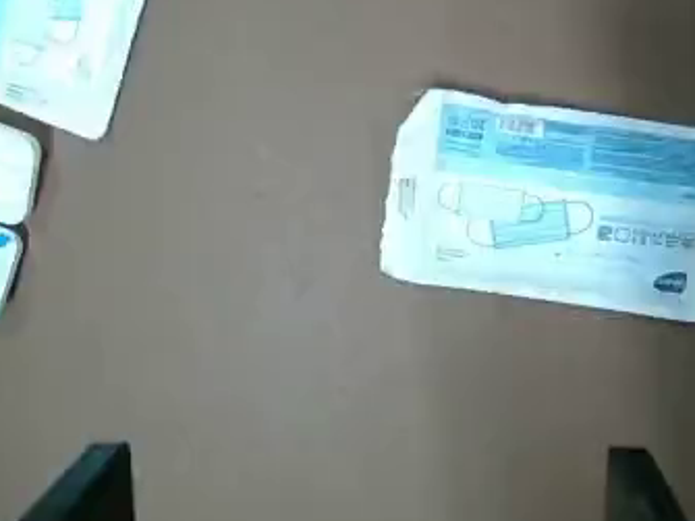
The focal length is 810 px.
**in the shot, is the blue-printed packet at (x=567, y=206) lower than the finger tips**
no

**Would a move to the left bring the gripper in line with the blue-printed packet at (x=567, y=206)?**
no

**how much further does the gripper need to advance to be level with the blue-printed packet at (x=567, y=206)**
approximately 17.0 in

